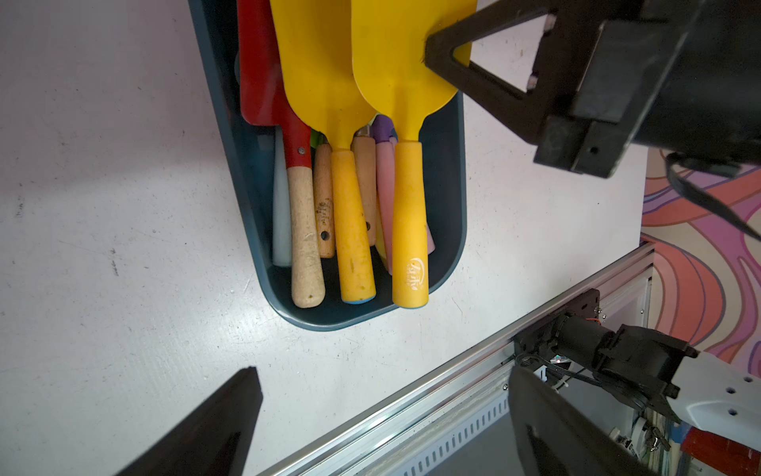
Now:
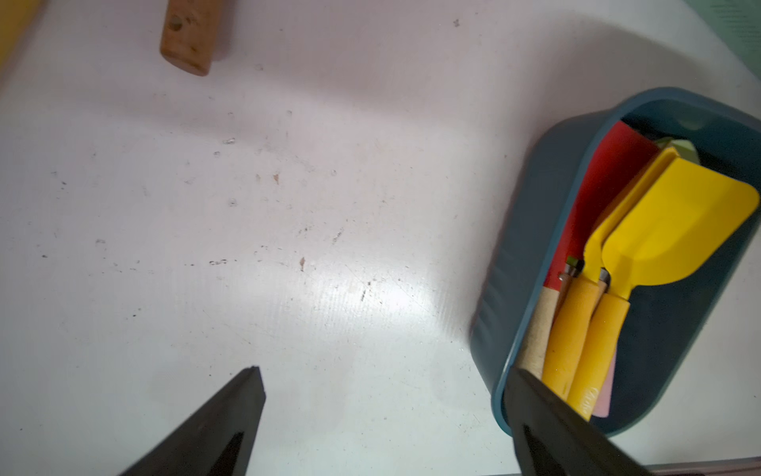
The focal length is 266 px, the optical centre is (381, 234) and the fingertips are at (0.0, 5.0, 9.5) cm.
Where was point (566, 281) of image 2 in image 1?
[310, 154]
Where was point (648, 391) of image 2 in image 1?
[450, 227]
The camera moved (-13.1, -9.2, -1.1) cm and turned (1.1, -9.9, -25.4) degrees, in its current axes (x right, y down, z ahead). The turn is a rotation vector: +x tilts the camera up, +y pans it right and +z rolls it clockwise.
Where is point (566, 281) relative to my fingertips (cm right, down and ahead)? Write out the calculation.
Match in image 1: (310, 154)
Lens distortion: small
Without the rotation = (310, 154) rotated by (-1.1, 9.9, 25.4) degrees = (395, 149)
Shift in x = 395 - 566 = -171 px
Pixels from centre = 395 - 381 = 14 px
Depth = (focal length * move right - pixels from centre * move ahead) / shift = (266 * (-13.1) - 14 * (-1.1)) / (-171) = (-3484.6 - (-15.4)) / (-171) = -3469.2 / (-171) = 20.3 cm
Right of the camera ≈ 14.2 cm
Down from the camera ≈ 3.4 cm
From the fingertips = (right, down, depth) - fingertips = (14.2, 3.4, 20.3) - (0.0, 5.0, 9.5) = (14.2, -1.6, 10.8) cm
If I closed now, would that point be between the fingertips? no
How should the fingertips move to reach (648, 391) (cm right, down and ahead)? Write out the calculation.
Match in image 1: (450, 227)
Lens distortion: small
Without the rotation = (450, 227) rotated by (-1.1, 9.9, 25.4) degrees = (495, 274)
Shift in x = 495 - 648 = -153 px
Pixels from centre = 495 - 381 = 114 px
Depth = (focal length * move right - pixels from centre * move ahead) / shift = (266 * (-13.1) - 114 * (-1.1)) / (-153) = (-3484.6 - (-125.4)) / (-153) = -3359.2 / (-153) = 22.0 cm
Right of the camera ≈ 22.2 cm
Down from the camera ≈ 12.2 cm
From the fingertips = (right, down, depth) - fingertips = (22.2, 12.2, 22.0) - (0.0, 5.0, 9.5) = (22.2, 7.2, 12.5) cm
If I closed now, would that point be between the fingertips? no
